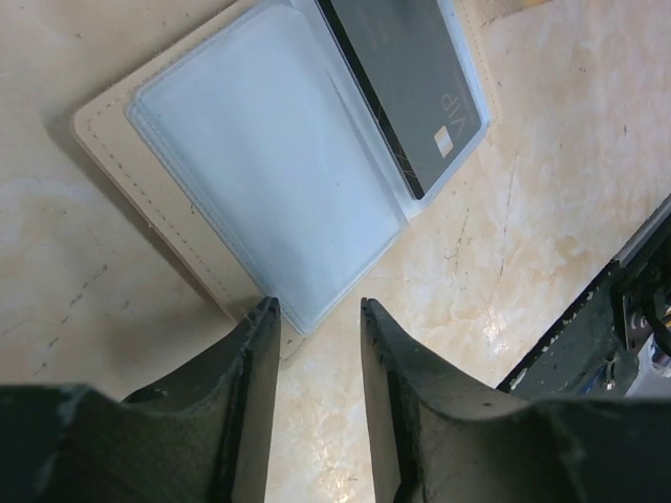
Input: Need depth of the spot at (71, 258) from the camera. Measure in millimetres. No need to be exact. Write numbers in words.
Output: One hundred fifteen millimetres.
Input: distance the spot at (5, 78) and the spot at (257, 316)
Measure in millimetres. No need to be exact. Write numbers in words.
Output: Eighty-four millimetres.
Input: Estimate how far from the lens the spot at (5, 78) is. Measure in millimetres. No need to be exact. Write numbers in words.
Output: One hundred two millimetres.
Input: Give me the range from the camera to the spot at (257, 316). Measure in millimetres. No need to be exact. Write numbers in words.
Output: One hundred twenty-four millimetres.
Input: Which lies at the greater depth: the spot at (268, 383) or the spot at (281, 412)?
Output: The spot at (281, 412).
